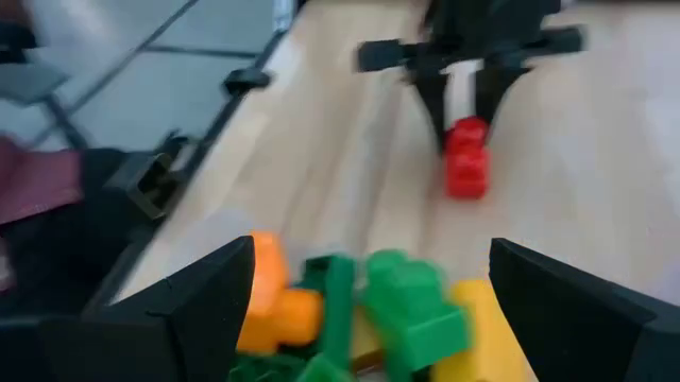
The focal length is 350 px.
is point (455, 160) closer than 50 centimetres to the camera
Yes.
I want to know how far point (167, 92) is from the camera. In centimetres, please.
Around 181.6 centimetres.
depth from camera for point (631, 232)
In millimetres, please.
Around 258 millimetres.
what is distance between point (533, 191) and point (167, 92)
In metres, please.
Around 1.951 metres.
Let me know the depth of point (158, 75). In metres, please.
Around 1.923 metres.
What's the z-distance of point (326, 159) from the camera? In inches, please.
Around 13.1 inches.
